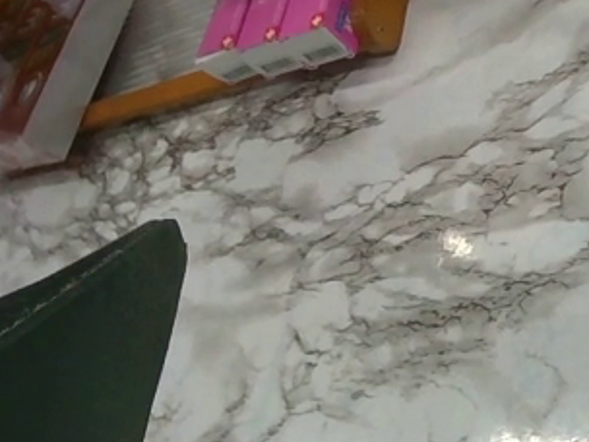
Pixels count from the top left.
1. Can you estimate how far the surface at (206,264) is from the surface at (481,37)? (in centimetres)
22.8 cm
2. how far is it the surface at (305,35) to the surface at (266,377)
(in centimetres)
19.7 cm
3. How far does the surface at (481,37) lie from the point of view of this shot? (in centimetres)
43.2 cm
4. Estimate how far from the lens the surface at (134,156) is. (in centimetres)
63.3 cm
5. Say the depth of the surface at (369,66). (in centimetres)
48.9 cm
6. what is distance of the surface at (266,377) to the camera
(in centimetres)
43.8 cm
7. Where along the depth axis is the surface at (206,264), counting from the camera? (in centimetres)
51.5 cm
